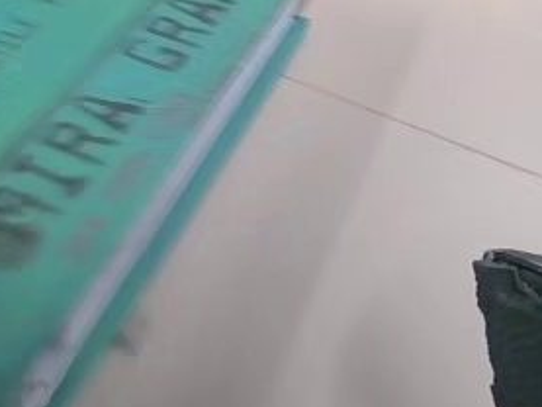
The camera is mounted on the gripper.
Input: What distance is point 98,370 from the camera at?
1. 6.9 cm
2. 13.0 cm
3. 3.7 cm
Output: 2. 13.0 cm
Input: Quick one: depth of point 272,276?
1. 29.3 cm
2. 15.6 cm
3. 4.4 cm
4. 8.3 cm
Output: 2. 15.6 cm
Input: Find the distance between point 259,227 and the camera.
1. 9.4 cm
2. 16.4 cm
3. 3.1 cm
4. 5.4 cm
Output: 2. 16.4 cm
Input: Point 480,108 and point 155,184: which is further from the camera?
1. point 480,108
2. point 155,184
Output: 1. point 480,108
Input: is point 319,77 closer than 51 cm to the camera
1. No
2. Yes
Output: 2. Yes
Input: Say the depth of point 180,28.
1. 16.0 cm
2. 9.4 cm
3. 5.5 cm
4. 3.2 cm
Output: 1. 16.0 cm
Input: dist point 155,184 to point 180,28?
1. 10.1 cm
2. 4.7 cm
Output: 2. 4.7 cm
